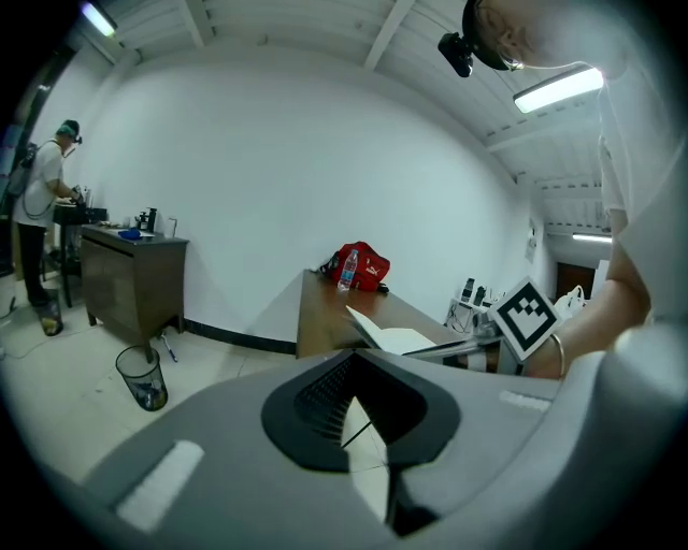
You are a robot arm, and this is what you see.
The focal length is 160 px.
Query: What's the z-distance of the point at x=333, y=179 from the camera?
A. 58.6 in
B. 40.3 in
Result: B.
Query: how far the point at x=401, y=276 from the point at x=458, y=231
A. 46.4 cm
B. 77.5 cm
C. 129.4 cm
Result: B.
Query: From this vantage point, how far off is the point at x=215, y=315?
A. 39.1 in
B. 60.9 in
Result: A.
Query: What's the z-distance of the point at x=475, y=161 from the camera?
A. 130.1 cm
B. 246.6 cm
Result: A.
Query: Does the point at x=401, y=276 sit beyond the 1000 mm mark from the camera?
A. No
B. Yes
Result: B.
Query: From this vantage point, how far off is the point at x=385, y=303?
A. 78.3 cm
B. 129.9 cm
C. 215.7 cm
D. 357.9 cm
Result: A.
